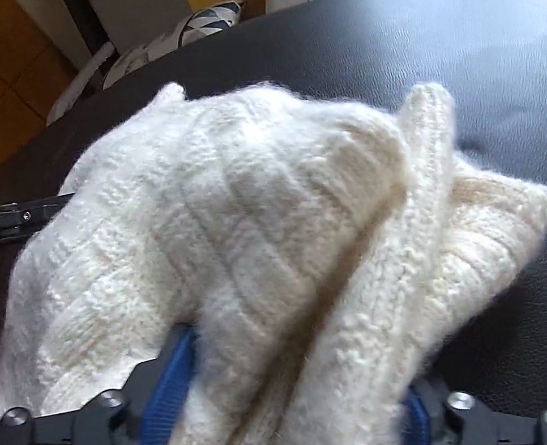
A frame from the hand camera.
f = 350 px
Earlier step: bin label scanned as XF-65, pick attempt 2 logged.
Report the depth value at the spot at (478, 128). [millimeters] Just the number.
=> 214
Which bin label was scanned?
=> XF-65
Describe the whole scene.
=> A bunched-up cream-white ribbed knit fabric lies on a dark, leather-like surface and fills most of the view. Black gripper parts with blue pads show at the bottom edge, and a thin black piece pokes in from the left. In the top left background there is a patterned item and a brown area.
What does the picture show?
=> A wrist-camera view of a crumpled white knit garment on a dark surface, with gripper parts at the bottom edge.
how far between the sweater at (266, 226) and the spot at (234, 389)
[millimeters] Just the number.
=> 50
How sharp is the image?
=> Somewhat soft and slightly blurry
